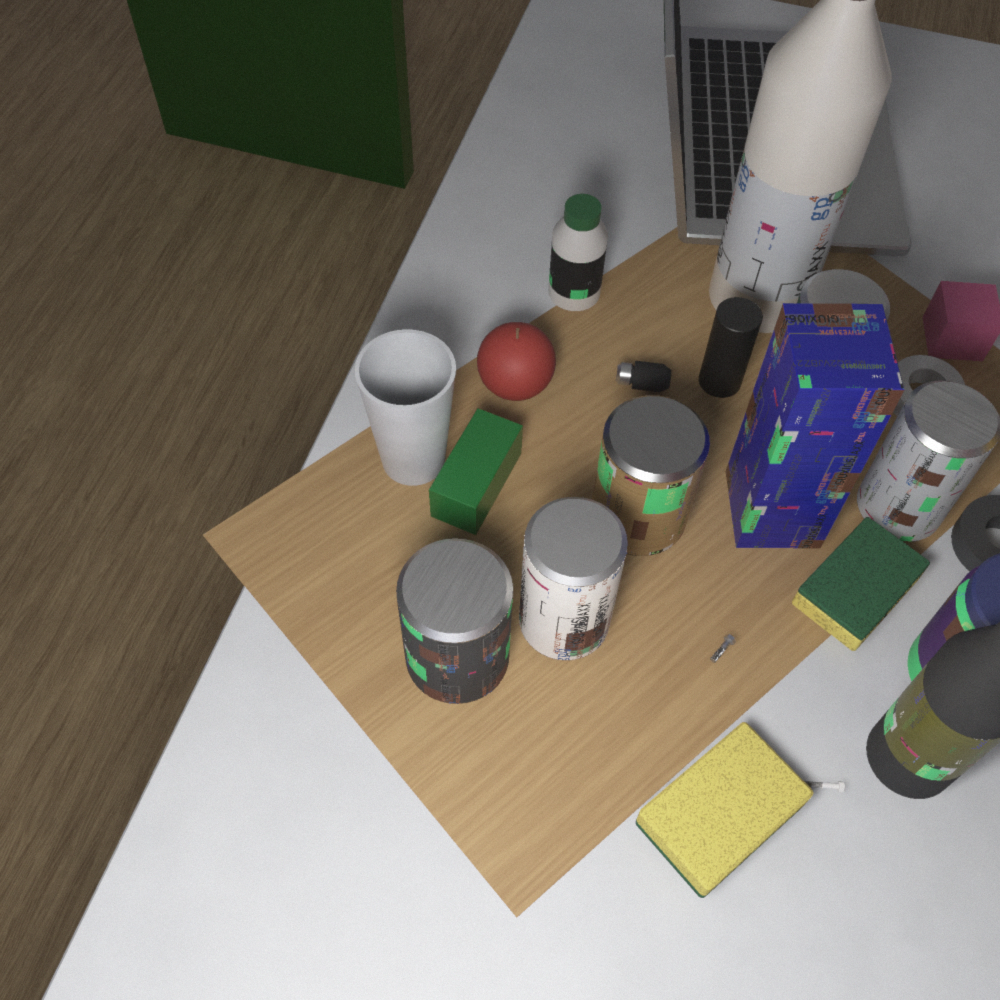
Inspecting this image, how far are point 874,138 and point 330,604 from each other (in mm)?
701

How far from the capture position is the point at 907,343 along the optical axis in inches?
37.46

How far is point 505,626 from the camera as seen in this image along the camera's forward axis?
2.314 ft

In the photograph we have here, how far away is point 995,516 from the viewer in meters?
0.838

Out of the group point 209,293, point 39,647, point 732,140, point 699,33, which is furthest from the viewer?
point 209,293

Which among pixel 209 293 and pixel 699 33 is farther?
pixel 209 293

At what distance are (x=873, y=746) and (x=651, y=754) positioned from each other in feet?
0.488

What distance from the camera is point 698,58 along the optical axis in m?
1.133

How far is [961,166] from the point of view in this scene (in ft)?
3.517

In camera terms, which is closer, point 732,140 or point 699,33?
point 732,140

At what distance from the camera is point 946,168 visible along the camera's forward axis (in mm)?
1070

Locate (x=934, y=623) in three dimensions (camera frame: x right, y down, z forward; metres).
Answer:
(0.293, 0.083, 0.743)

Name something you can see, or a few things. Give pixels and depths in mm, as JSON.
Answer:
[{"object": "plug", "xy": [644, 376], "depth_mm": 901}, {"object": "box", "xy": [476, 471], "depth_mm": 826}]

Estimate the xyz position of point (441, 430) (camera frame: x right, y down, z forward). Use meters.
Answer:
(-0.043, -0.051, 0.813)

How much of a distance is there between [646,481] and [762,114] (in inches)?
11.32

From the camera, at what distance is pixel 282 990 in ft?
2.204

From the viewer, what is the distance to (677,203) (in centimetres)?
96.9

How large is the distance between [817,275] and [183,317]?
1.524 m
